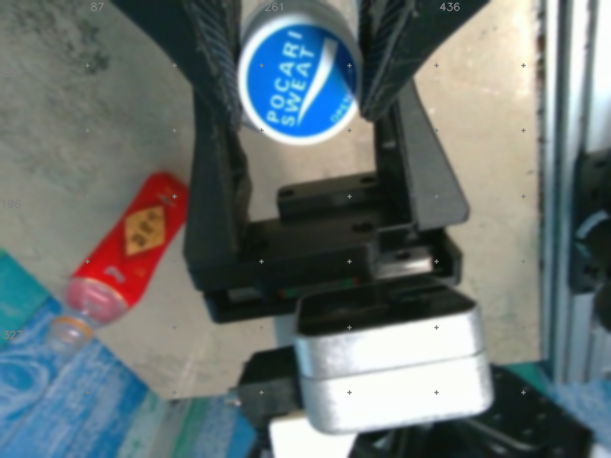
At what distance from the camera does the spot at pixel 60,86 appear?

385 mm

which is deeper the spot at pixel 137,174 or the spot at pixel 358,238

the spot at pixel 137,174

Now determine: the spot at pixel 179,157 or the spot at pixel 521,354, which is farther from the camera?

the spot at pixel 521,354

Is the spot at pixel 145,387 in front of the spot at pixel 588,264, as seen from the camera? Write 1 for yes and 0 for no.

0

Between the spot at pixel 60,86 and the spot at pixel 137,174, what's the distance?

115 mm

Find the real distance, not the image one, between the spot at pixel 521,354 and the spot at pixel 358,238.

561 mm

